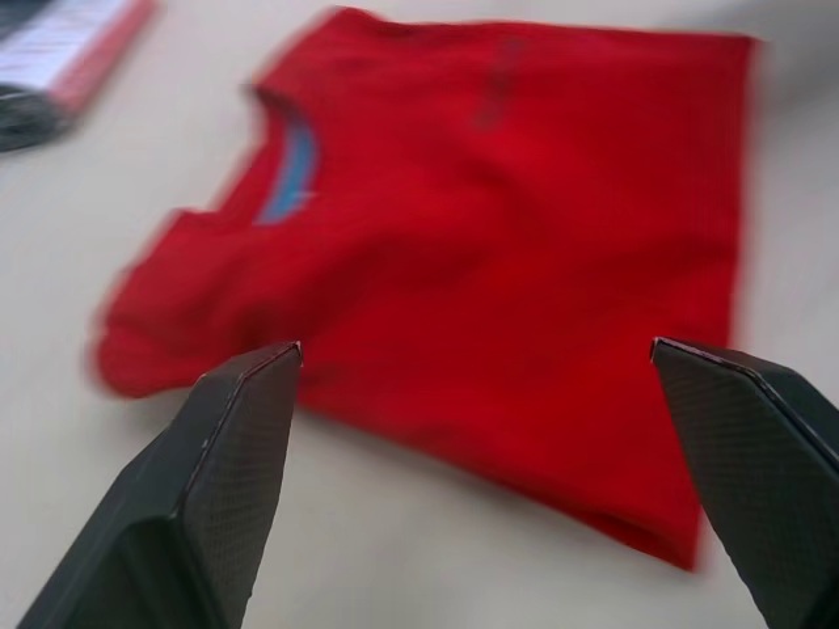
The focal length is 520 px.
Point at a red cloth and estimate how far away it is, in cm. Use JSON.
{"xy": [522, 210], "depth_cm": 18.2}
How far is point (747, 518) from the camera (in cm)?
7.3
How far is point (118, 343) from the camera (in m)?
0.17
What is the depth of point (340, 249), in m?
0.16
